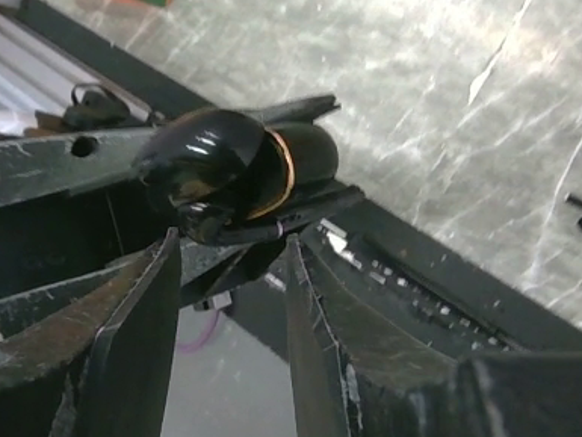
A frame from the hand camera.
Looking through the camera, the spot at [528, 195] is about 43 cm away.
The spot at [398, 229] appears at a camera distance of 48 cm.
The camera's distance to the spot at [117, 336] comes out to 9 cm.
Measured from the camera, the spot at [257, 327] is 53 cm away.
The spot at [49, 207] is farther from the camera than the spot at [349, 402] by 14 cm.
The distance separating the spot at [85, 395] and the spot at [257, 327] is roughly 47 cm.
